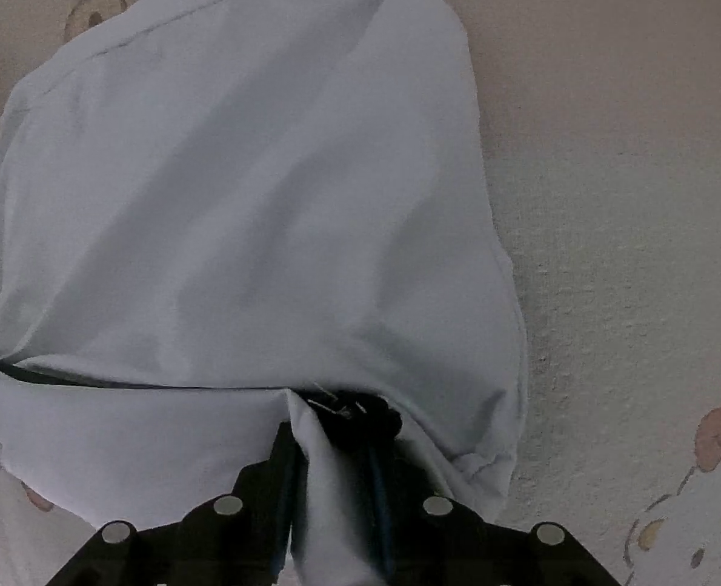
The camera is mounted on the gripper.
Let me know the depth of point (428, 386). I need it in cm. Number only. -> 10.6
How far from the camera would you say point (401, 387) is in cm? Number only. -> 10.8
Tell me the distance from the camera to point (407, 365). I need it in cm. Number only. -> 10.7
Do you think point (68, 396) or point (482, 356) is closer to the camera? -> point (482, 356)
Looking at this photo, what's the depth of point (142, 421) in cm? Number only. -> 11.8
